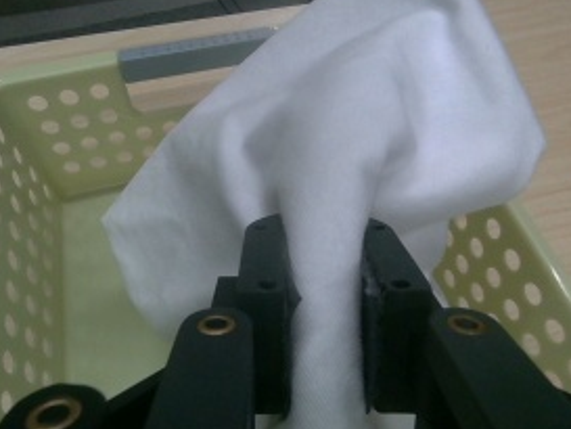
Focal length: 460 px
which one is more distant pixel (312,396) or pixel (427,201)
=> pixel (427,201)
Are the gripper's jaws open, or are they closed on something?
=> Closed on the fabric
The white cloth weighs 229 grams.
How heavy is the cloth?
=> 229 grams
Please compute the straight-line distance between the pale green basket located at (7,212) and pixel (9,268). Use cm.
=> 2.7
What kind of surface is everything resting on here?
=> It looks like a light-coloured wooden or wood-effect surface.
Does the gap between the lens and pixel (203,229) exceed 7cm?
=> yep
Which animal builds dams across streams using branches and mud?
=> The beaver
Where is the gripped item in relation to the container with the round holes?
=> The white cloth is held over the pale green basket.
